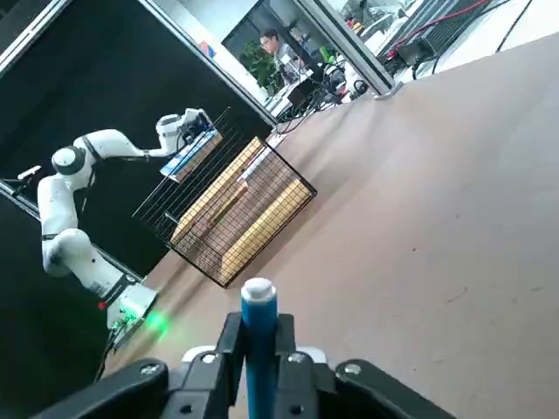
pixel 380,131 distance from viewpoint: 68.7 centimeters
distance to pixel 24,153 minus distance to pixel 194,379: 135.4 centimeters
pixel 417,345 camera depth: 28.7 centimeters
camera range to pixel 446,336: 27.3 centimeters
pixel 162,304 range from camera: 113.9 centimeters
pixel 106,388 camera distance: 9.4 centimeters
spatial distance pixel 162,304 to pixel 417,345: 101.6 centimeters
